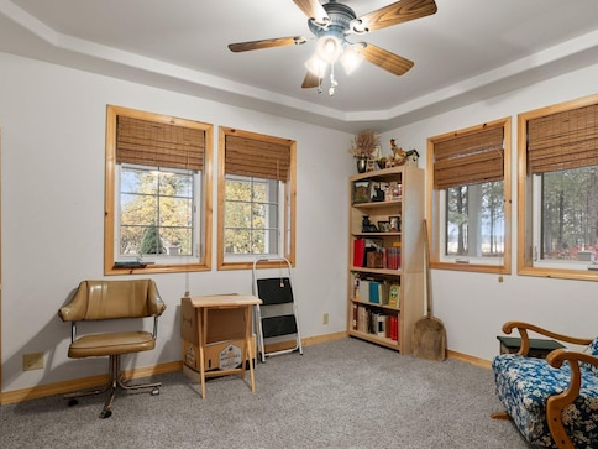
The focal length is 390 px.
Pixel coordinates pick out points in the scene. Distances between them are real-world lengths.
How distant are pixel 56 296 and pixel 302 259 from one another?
229 cm

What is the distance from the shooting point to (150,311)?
302 centimetres

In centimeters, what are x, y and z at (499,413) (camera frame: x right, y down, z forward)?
(132, 124, 246)

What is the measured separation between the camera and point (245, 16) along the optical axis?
2607mm

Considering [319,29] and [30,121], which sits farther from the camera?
[30,121]

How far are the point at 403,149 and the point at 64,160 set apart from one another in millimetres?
3317

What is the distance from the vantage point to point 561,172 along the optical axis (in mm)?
3165

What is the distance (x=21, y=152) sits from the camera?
2.94 metres

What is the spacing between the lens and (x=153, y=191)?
11.7ft

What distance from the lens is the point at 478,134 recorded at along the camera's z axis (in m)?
3.70

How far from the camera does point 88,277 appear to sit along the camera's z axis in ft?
10.3

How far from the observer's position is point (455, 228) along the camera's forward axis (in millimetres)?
3993

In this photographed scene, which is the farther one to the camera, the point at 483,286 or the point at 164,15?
the point at 483,286

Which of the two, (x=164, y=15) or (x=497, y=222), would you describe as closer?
(x=164, y=15)

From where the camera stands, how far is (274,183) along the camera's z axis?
4.29m

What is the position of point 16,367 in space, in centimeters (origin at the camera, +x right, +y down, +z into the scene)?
(-205, 104, 285)

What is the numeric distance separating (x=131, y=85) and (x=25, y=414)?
2585 mm

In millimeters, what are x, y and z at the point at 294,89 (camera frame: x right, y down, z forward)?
(-36, -1282, 3767)

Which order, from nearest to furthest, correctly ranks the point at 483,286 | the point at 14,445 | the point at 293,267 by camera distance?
the point at 14,445 < the point at 483,286 < the point at 293,267

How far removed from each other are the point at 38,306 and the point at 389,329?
3199mm

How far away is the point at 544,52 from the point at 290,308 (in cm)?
314

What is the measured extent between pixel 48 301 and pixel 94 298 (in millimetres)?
330

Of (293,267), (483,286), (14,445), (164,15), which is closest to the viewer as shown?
(14,445)
